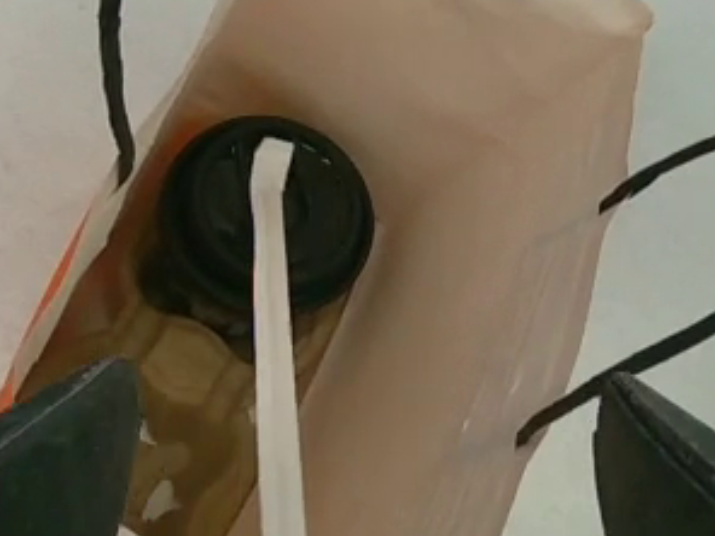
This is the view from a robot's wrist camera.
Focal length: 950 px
camera range to the point at <614, 189> = 26.1 centimetres
the point at <66, 493>–the point at <315, 220> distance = 27.0 centimetres
the point at <559, 199> range from camera = 29.1 centimetres
camera depth of the point at <66, 493> = 12.0 centimetres
the point at <300, 196>–the point at <559, 199> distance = 12.7 centimetres
the point at <300, 196> distance from lens = 38.5 centimetres
